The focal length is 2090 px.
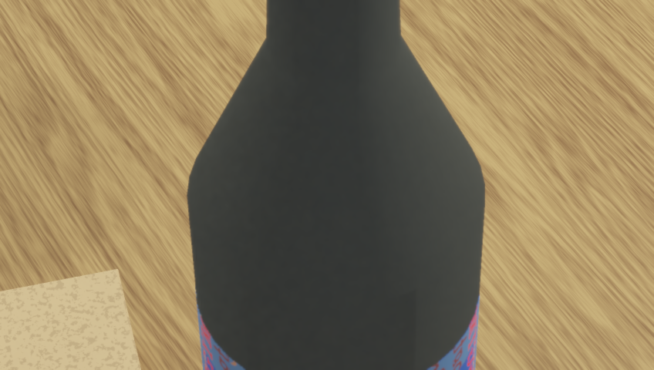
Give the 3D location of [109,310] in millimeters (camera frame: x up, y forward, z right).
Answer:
(-42, 702, -73)

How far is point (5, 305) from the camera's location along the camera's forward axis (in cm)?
70.4

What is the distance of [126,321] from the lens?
698 millimetres

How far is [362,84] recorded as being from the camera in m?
0.484

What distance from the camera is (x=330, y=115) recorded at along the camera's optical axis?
48.6 cm

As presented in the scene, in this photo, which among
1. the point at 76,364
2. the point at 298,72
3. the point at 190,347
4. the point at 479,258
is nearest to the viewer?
the point at 298,72

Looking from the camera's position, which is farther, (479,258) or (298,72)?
(479,258)

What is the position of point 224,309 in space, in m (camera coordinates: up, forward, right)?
(-0.031, 0.528, -0.026)

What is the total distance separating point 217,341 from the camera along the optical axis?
0.544m

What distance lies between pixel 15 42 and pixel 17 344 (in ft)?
0.611

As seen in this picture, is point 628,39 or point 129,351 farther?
point 628,39

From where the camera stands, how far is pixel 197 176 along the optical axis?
526 mm

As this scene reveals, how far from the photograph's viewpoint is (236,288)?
0.516 metres

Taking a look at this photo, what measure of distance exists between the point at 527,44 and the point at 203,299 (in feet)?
1.075

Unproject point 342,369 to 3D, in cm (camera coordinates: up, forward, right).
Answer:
(-4.6, 52.5, 0.4)

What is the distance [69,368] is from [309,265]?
0.669ft

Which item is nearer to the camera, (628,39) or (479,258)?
(479,258)

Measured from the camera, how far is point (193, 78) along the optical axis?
2.708 ft

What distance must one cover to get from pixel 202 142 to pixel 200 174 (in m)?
0.278

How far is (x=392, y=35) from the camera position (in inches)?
18.96

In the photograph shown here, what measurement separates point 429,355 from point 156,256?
246 millimetres

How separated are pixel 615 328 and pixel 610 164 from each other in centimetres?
7.9

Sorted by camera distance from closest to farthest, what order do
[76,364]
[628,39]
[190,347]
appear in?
[76,364], [190,347], [628,39]
